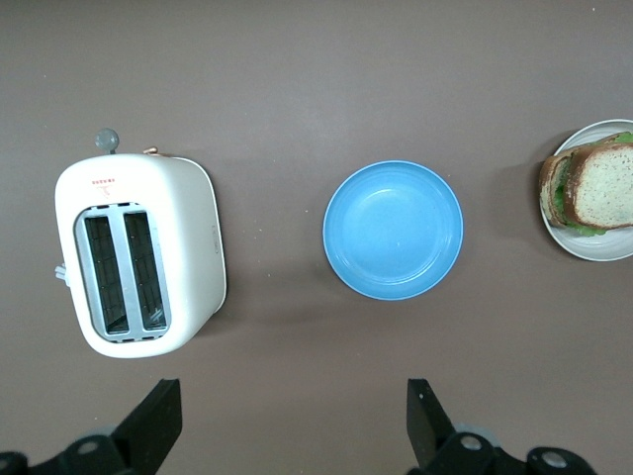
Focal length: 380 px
Let me know the depth of the sandwich at column 598, row 186. Answer in a sentence. -> The sandwich at column 598, row 186 appears at a camera distance of 48.4 cm.
how far away is the spot at pixel column 361, row 170 from the camera in this shot
Answer in a sentence. -> Judging by eye, the spot at pixel column 361, row 170 is 52.7 cm from the camera.
What's the depth of the spot at pixel column 163, row 349 in this frame? Answer in a sentence. -> The camera is separated from the spot at pixel column 163, row 349 by 42.0 cm.
What is the depth value of the spot at pixel column 541, row 112? Answer in a sentence. -> Along the camera's viewing axis, the spot at pixel column 541, row 112 is 54.1 cm out.
How far away from the viewer does the spot at pixel column 257, row 208 sit? Answer in a sentence. -> The distance between the lens and the spot at pixel column 257, row 208 is 55.8 cm.
